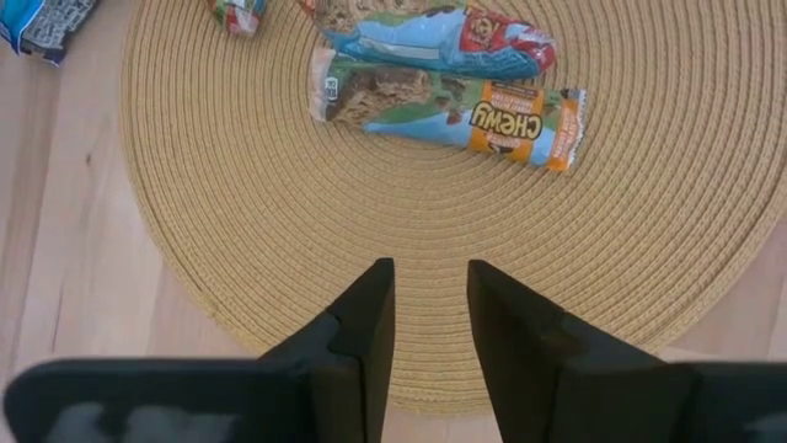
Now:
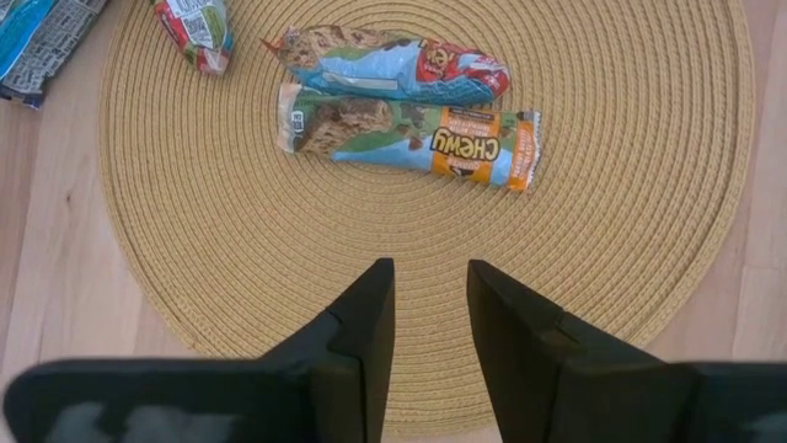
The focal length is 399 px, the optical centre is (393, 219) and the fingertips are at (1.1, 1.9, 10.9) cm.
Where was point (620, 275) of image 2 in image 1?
[657, 264]
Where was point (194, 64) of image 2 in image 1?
[223, 24]
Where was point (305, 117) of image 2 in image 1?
[340, 84]
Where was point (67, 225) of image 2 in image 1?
[87, 188]
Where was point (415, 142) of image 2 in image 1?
[454, 115]
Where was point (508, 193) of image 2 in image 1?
[546, 174]
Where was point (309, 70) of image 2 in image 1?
[345, 35]
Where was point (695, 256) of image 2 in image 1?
[739, 248]
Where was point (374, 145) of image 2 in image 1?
[410, 118]
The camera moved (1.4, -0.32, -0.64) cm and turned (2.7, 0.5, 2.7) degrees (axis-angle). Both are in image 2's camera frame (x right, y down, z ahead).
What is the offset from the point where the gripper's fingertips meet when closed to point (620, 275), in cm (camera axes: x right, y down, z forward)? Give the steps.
In image 1: (657, 264)
Lens distortion: small
Without the rotation = (657, 264) rotated by (-2.7, -0.5, -2.7) degrees = (656, 270)
Disparity in x = 656 - 620 = 36 px
Pixels from centre = 656 - 393 = 263 px
Depth = (focal length × move right - pixels from centre × move ahead) / disparity = (399 × 1.4 - 263 × (-0.64)) / 36 = (558.6 - (-168.32)) / 36 = 726.92 / 36 = 20.2 cm
Right of the camera = (x - centre x) × depth / focal length = (620 - 393) × 20.2 / 399 = 11.5 cm
Down from the camera = (y - centre y) × depth / focal length = (275 - 219) × 20.2 / 399 = 2.8 cm
From the fingertips = (right, down, depth) - fingertips = (11.5, 2.8, 20.2) - (1.1, 1.9, 10.9) = (10.4, 0.9, 9.3) cm
Would closing now pinch that exact spot? no
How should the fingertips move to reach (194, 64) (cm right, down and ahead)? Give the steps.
In image 1: (223, 24)
Lens distortion: small
Without the rotation = (223, 24) rotated by (-2.7, -0.5, -2.7) degrees = (214, 54)
Disparity in x = 214 - 194 = 20 px
Pixels from centre = 214 - 393 = -179 px
Depth = (focal length × move right - pixels from centre × move ahead) / disparity = (399 × 1.4 - (-179) × (-0.64)) / 20 = (558.6 - 114.56) / 20 = 444.04 / 20 = 22.2 cm
Right of the camera = (x - centre x) × depth / focal length = (194 - 393) × 22.2 / 399 = -11.1 cm
Down from the camera = (y - centre y) × depth / focal length = (64 - 219) × 22.2 / 399 = -8.6 cm
From the fingertips = (right, down, depth) - fingertips = (-11.1, -8.6, 22.2) - (1.1, 1.9, 10.9) = (-12.2, -10.5, 11.3) cm
Would closing now pinch that exact spot? no
